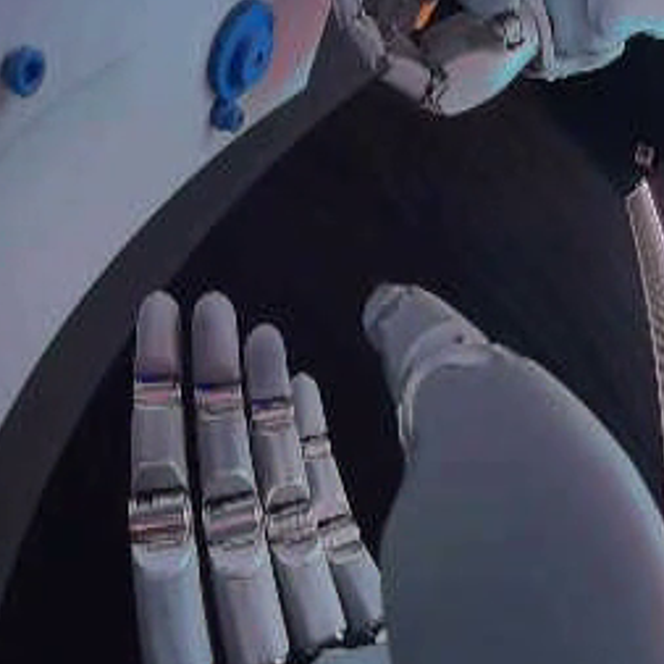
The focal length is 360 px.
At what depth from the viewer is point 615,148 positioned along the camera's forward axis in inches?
91.05

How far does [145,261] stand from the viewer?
0.290 m

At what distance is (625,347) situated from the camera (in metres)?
1.501

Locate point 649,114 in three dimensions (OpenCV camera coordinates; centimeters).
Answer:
(237.7, -161.7, 195.7)

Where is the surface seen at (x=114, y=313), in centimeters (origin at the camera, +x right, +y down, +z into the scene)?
(-18.0, -2.0, 27.2)

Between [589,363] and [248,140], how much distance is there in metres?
1.545

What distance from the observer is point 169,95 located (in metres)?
0.202

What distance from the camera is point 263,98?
32.1 cm

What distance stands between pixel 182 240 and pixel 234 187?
85 mm

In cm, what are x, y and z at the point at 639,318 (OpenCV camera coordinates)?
(195.5, -18.4, 173.2)

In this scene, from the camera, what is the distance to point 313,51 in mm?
356

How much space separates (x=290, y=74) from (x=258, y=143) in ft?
0.239

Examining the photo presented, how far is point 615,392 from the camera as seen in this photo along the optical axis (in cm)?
130.3

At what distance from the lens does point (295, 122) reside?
45.2 cm

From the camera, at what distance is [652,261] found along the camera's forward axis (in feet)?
6.389
